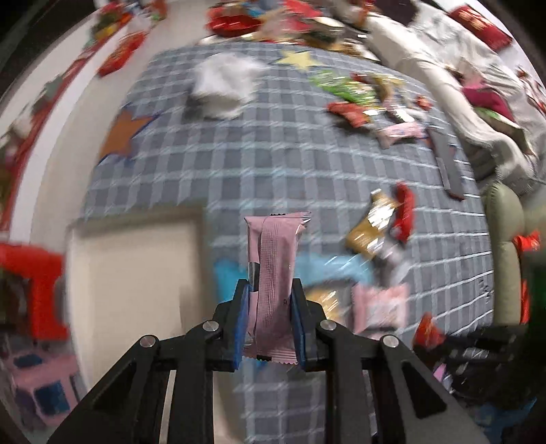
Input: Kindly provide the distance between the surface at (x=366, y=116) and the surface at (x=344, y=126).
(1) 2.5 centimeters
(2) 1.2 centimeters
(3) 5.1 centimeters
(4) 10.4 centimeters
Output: 3
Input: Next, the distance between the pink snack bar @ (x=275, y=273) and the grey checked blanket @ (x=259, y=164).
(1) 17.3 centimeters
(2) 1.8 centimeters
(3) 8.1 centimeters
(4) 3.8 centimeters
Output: 1
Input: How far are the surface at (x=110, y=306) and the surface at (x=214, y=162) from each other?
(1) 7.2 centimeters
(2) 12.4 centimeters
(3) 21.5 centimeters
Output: 3
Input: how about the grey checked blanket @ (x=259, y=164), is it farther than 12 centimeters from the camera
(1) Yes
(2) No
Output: 1
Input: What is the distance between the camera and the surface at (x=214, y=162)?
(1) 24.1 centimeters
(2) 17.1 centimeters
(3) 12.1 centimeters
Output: 1
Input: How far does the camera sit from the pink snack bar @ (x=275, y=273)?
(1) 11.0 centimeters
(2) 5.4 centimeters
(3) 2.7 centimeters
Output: 1
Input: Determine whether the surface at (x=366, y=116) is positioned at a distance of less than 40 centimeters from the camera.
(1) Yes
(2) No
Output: 1
